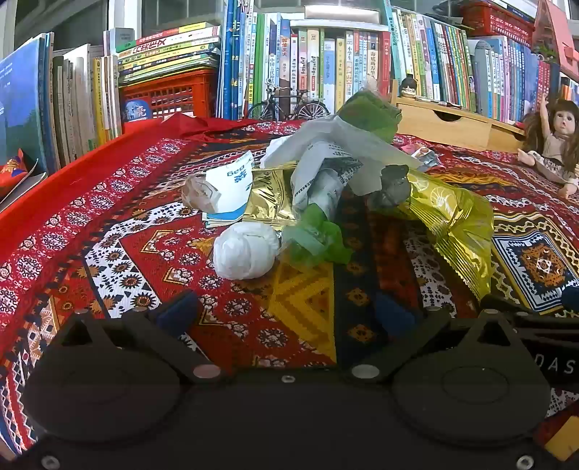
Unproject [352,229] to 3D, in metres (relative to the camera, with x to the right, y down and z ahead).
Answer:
(0.052, 0.001, 0.215)

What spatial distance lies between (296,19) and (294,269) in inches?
20.16

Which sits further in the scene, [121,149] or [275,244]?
[121,149]

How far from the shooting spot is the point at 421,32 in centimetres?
43.5

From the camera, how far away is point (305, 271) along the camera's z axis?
0.572 ft

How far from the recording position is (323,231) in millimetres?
162

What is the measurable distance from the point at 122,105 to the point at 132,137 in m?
0.214

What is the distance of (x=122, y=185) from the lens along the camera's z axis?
0.279m

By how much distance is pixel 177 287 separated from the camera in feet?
0.528

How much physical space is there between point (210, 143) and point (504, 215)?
17.45 inches

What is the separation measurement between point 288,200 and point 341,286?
73 mm

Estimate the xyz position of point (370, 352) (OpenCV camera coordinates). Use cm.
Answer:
(4.3, 6.4, 12.4)

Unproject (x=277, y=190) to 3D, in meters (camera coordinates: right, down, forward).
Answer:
(-0.008, -0.028, 0.200)

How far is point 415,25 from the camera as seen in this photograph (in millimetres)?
428

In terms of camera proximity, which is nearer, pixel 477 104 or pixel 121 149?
pixel 121 149

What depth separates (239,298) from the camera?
0.155 metres

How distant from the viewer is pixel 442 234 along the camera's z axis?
0.138 meters

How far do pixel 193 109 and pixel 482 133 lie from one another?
0.629 metres

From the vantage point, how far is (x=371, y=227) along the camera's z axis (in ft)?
0.711

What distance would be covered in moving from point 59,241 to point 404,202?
27.9 centimetres

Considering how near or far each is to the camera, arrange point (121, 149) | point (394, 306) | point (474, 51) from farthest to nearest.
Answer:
1. point (474, 51)
2. point (121, 149)
3. point (394, 306)

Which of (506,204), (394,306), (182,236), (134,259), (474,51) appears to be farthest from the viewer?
(474,51)

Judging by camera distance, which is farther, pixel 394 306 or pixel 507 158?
pixel 507 158
